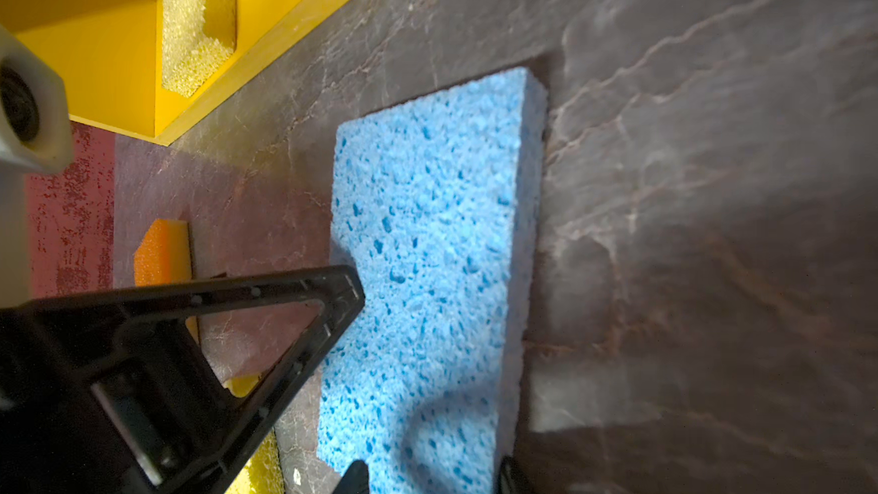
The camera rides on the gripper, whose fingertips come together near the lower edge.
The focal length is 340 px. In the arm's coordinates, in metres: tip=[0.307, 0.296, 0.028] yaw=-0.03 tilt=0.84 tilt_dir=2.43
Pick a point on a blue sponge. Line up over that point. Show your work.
Blue sponge: at (438, 164)
Where the gripper would land: (434, 477)
Error right in the image ≈ 0.001 m
Error up in the image ≈ 0.084 m
Image right, in the arm's axes = (cos(yaw), sin(yaw)) = (cos(-0.03), sin(-0.03)) = (1.000, -0.030)
Image up, in the arm's axes = (-sin(yaw), cos(yaw)) = (0.030, 1.000)
Move = error right · image right + error up · image up = 0.001 · (1.000, -0.030) + 0.084 · (0.030, 1.000) = (0.004, 0.084) m
Target = tip + move = (0.307, 0.296) + (0.004, 0.084) = (0.311, 0.380) m
Length of the move = √(0.004² + 0.084²) = 0.084 m
Lined up before the move (within 0.02 m)? 0.084 ≥ 0.02, so no
